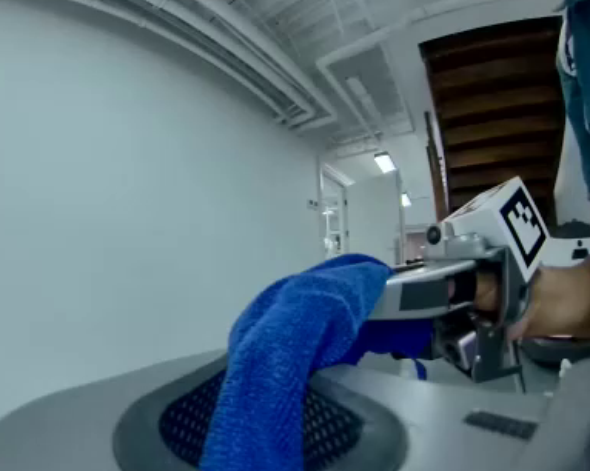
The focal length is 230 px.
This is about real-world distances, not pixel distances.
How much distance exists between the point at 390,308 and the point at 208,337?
1.435 metres

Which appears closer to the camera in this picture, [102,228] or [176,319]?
[102,228]

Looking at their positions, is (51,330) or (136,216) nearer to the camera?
(51,330)

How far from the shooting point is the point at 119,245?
934 mm

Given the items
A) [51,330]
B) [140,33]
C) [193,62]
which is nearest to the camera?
[51,330]

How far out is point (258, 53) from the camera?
1.326 metres

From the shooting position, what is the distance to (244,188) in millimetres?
1681

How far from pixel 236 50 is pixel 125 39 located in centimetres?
70.6

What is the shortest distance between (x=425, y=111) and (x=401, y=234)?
4.556 feet

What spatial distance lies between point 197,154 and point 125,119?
1.618 feet

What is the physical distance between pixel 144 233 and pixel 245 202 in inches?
31.53

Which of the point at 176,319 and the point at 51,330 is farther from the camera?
the point at 176,319

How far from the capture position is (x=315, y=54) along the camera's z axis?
1.689 meters

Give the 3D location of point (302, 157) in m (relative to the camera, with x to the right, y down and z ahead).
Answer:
(0.095, -0.823, 2.414)

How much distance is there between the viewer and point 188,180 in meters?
1.292

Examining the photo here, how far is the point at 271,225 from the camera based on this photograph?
6.299 feet

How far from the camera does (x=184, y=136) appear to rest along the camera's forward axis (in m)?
1.271

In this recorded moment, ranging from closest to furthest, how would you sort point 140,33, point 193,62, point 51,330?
point 51,330 → point 140,33 → point 193,62

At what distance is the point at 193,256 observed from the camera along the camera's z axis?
1290mm

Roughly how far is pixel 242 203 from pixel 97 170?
3.236 ft

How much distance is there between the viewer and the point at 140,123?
1037 mm

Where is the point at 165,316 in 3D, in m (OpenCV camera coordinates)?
(-0.692, 0.450, 1.100)

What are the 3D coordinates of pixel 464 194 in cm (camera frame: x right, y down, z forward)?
(187.1, -43.6, 234.2)
